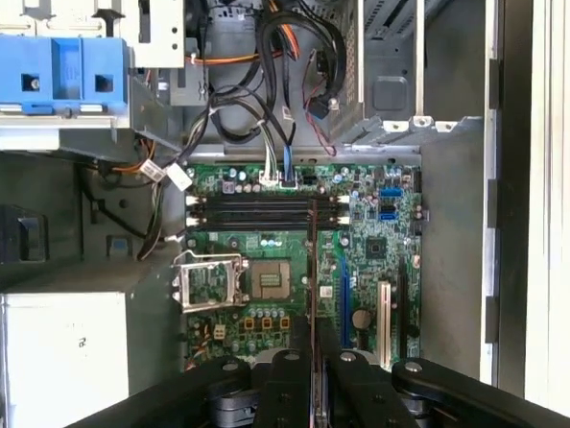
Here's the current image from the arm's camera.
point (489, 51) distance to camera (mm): 238
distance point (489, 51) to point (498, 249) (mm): 127
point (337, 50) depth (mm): 296
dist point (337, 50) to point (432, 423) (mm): 268
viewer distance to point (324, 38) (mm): 284
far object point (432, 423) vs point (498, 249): point (498, 249)
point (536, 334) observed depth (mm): 244
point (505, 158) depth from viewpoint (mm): 239
